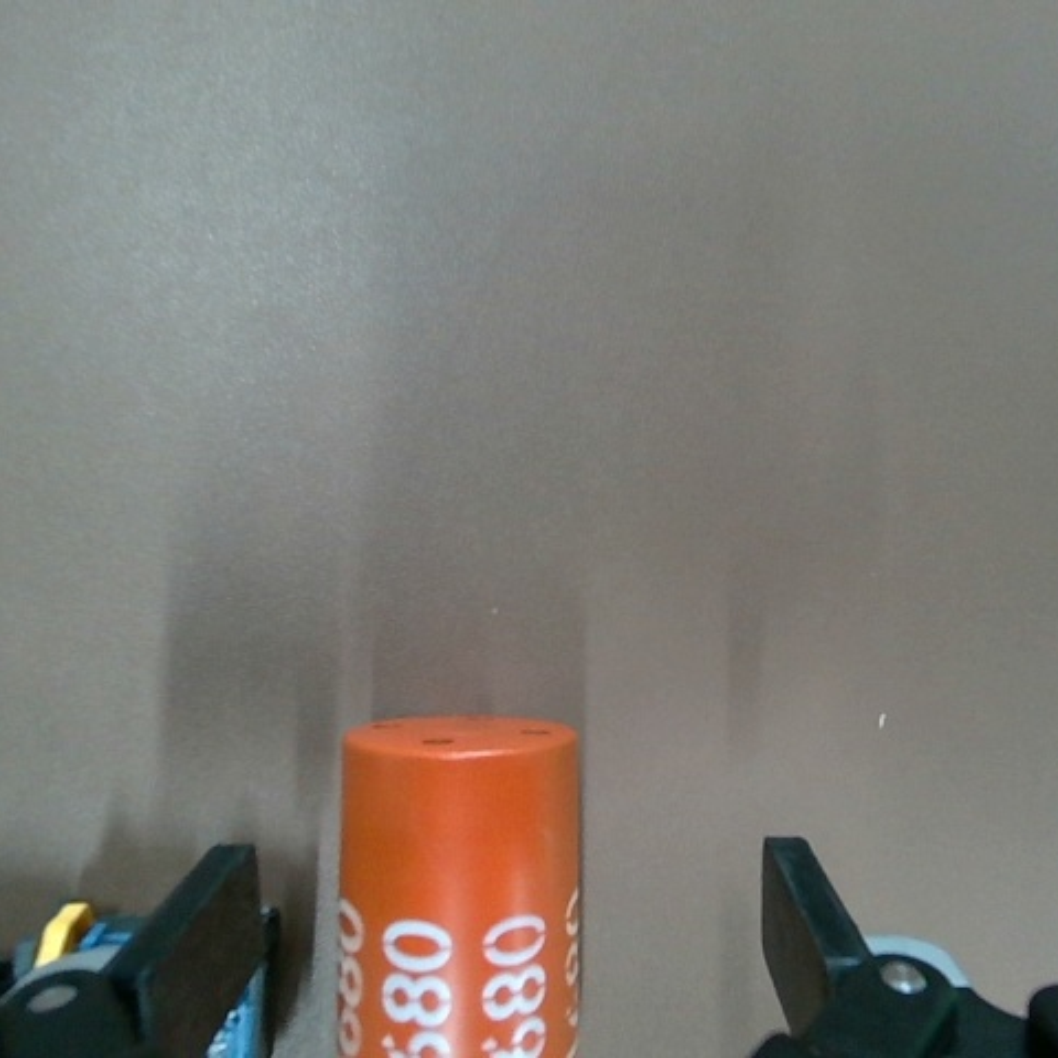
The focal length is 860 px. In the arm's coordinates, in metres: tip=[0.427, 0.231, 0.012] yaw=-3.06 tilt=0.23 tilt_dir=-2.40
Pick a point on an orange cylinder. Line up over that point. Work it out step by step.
Orange cylinder: at (461, 805)
Spot straight below the gripper: (515, 861)
Offset right in the picture ≈ -0.011 m
Offset up in the picture ≈ 0.015 m
Picture right, in the arm's axes = (cos(yaw), sin(yaw)) = (cos(-3.06), sin(-3.06)) = (-0.997, -0.082)
Picture up, in the arm's axes = (-sin(yaw), cos(yaw)) = (0.082, -0.997)
Move = offset right × picture right + offset up × picture up = -0.011 × (-0.997, -0.082) + 0.015 × (0.082, -0.997) = (0.012, -0.014) m
Target = tip + move = (0.427, 0.231) + (0.012, -0.014) = (0.439, 0.217) m
Length of the move = √(0.012² + (-0.014)²) = 0.018 m
Lined up to begin with (within 0.02 m)? 0.018 < 0.02, so yes
